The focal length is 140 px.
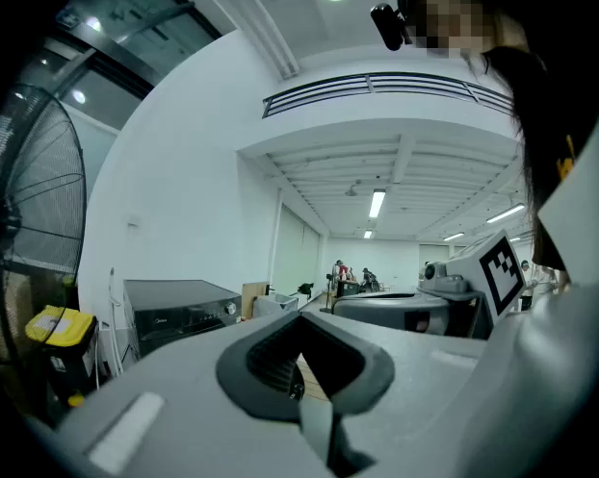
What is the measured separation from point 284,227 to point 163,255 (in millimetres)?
2388

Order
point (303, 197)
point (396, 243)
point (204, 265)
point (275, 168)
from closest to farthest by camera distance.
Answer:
point (204, 265) < point (275, 168) < point (303, 197) < point (396, 243)

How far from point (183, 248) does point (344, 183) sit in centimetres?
258.6

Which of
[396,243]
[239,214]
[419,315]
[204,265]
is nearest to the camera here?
[419,315]

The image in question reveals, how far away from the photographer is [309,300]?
446.8cm

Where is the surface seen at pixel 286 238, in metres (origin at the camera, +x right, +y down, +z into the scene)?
(-0.292, -0.021, 3.241)

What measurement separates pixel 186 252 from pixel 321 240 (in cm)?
501.4

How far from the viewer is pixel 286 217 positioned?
3204mm

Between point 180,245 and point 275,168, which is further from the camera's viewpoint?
point 275,168

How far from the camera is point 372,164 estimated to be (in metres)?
1.88

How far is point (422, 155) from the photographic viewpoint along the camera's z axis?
140.3 cm

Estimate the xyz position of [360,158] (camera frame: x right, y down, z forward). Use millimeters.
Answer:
(853, -1134, 1799)

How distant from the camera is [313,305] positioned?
4308 millimetres

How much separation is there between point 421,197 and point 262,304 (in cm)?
351.1

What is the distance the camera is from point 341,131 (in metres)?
1.23

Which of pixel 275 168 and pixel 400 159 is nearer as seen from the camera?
pixel 400 159

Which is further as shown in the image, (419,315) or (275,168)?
(275,168)

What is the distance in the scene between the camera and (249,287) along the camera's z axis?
1.89 metres

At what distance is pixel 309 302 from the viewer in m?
4.50

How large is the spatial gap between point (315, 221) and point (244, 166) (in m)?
3.19

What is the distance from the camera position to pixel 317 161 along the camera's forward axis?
79.82 inches

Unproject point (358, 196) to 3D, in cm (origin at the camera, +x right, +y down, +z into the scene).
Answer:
(125.7, -90.4, 290.6)

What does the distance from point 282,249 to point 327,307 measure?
243.0 cm
